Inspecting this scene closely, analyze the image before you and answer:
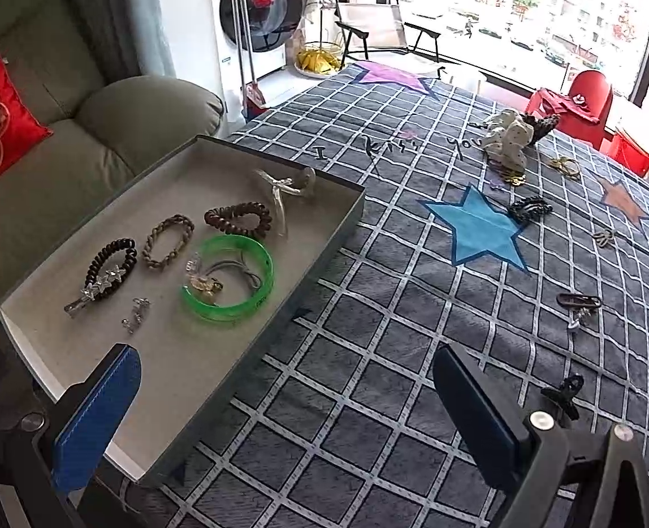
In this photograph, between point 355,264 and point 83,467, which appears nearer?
point 83,467

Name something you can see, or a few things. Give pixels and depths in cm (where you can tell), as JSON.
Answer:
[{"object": "checked cloth", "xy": [409, 372], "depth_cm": 23.7}, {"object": "blue star", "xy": [479, 230], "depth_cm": 33.3}, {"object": "green bangle", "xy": [263, 291]}]

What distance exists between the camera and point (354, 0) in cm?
147.2

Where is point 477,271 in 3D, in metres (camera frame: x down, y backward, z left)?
(0.008, -0.299, -0.142)

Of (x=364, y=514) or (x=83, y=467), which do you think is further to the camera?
(x=364, y=514)

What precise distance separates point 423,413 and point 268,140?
13.83 inches

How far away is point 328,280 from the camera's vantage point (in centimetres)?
28.3

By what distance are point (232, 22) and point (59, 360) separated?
65.24 inches

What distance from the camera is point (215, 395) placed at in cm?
18.4

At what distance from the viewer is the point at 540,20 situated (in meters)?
1.377

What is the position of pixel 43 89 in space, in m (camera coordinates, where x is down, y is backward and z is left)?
(-0.496, -0.652, 0.783)

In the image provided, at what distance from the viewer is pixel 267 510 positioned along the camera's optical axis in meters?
0.170

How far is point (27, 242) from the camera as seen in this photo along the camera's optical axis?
430 millimetres

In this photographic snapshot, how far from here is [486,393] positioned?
8.0 centimetres

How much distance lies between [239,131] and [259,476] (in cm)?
40.1

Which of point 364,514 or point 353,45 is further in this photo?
point 353,45

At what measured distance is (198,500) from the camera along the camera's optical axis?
0.167 metres

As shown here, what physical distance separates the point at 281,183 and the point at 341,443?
0.731 feet
